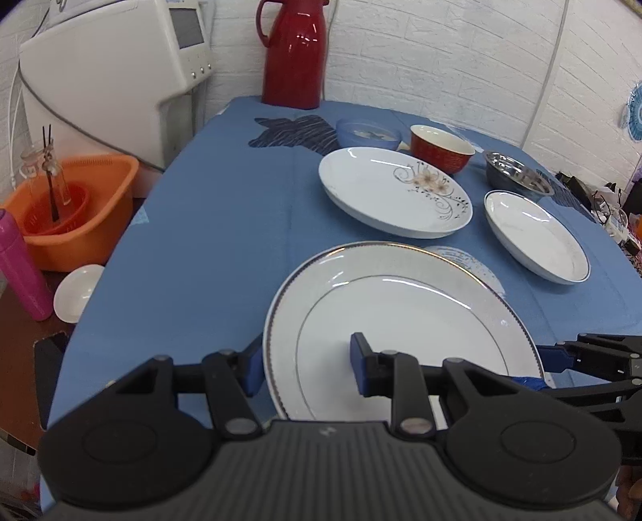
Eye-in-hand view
What is the distance between the blue table at (209, 241) and the plain deep plate at (534, 237), measured point to point? A rough figure will do. -> 407 millimetres
Would you say the plain deep plate at (534, 237) or the red thermos at (295, 56) is farther from the camera? -> the red thermos
How far is the blue table at (209, 241) from where the picture was taken? A rough figure will do. -> 254 millimetres
I'd like the distance from the camera to the red bowl at (441, 150). A rough figure will do. -> 386 millimetres
Can you tell how far the small white dish at (76, 293) is from the camera? A rough figure will do. -> 345 millimetres
Depth to the flower-patterned plate at (381, 192), please. A rough figure will do. -> 358 millimetres
please estimate depth for the white appliance at (120, 72)
A rough figure will do. -> 366 millimetres
Let me know the depth of the orange basin at (107, 224). A rough figure will do. -> 390 millimetres
